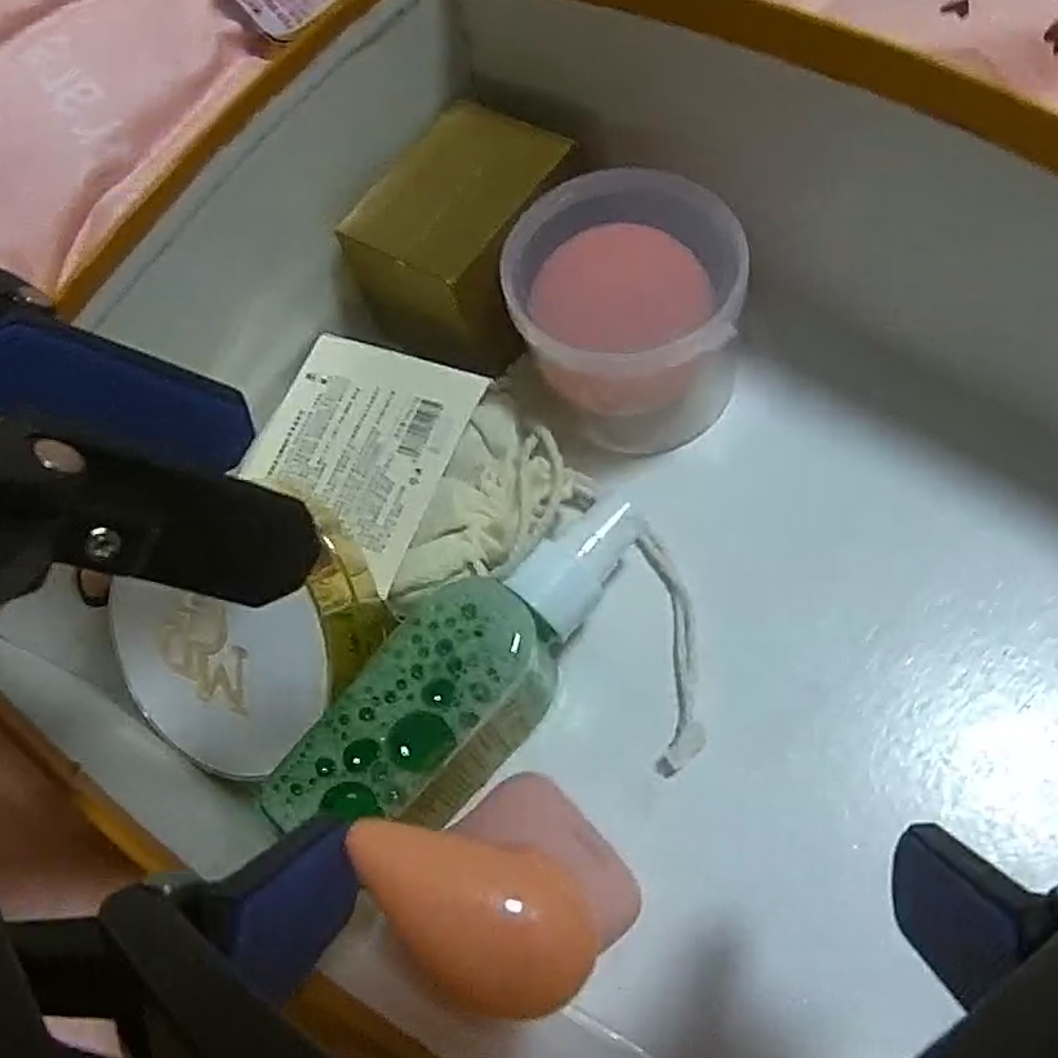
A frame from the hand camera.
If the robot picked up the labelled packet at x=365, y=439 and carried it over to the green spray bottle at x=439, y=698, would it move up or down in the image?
Down.
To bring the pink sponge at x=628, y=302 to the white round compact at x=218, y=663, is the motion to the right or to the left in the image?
Left.
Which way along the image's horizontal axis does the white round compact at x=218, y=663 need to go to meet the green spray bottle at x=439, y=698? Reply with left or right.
Right.
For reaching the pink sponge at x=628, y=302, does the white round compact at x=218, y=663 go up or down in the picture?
Up.
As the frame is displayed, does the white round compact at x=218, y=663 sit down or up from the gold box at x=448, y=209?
Down.
